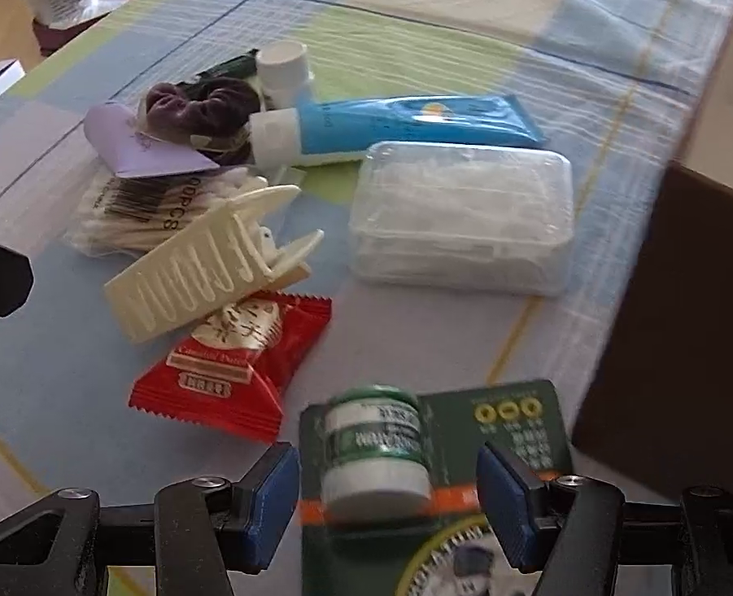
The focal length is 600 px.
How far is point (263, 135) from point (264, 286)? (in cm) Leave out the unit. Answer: 9.3
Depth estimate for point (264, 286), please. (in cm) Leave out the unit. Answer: 20.1
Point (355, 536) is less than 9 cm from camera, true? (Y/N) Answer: N.
